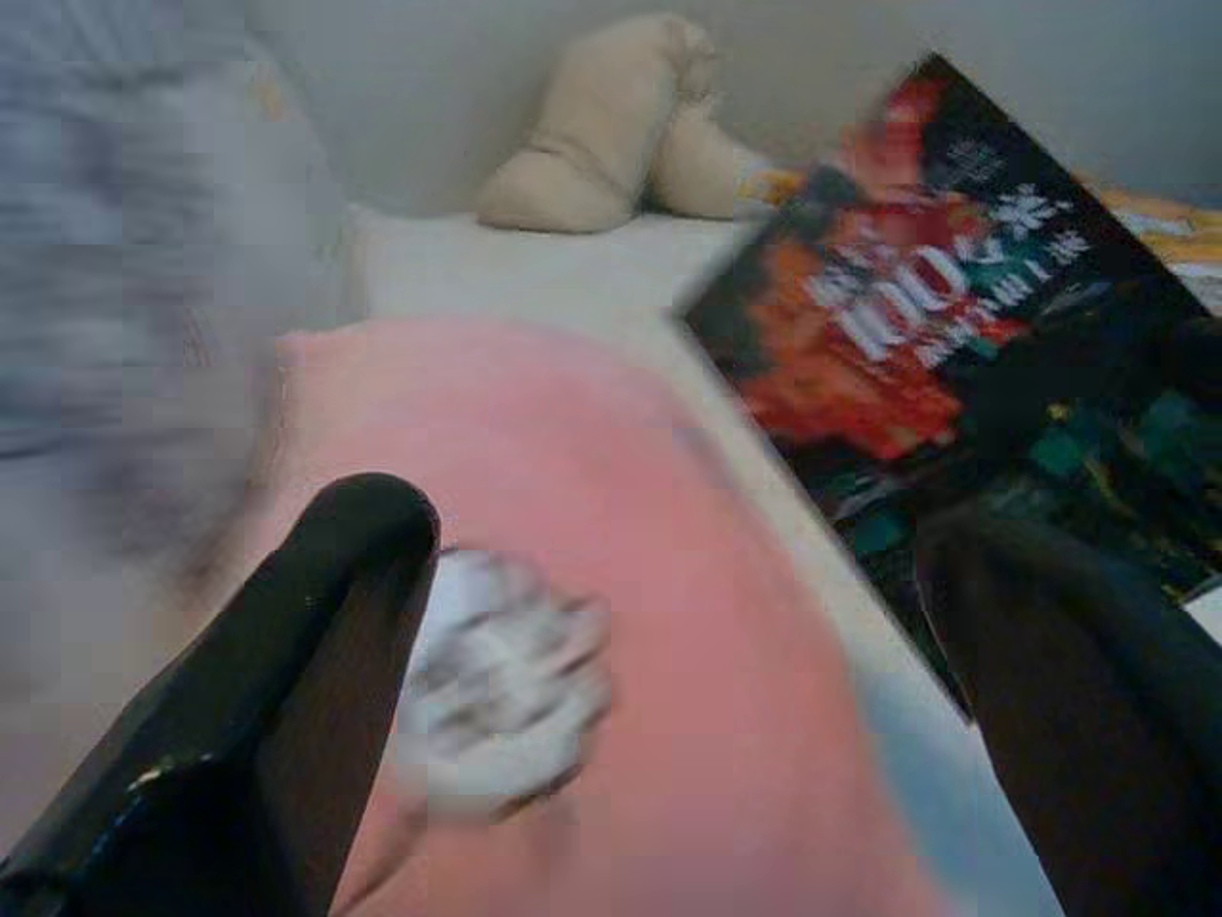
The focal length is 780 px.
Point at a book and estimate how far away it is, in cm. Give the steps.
Pixel: (940, 325)
Edge pixels: (815, 503), (1157, 259)
Apparent size = √((1157 − 815)² + (503 − 259)²) = 420 px
True size ≈ 14.4 cm
Depth = focal length × true size / apparent size = 780 × 14.4 / 420 = 26.7 cm
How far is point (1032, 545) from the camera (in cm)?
8.4
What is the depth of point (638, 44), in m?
1.014
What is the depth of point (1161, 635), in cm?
6.7
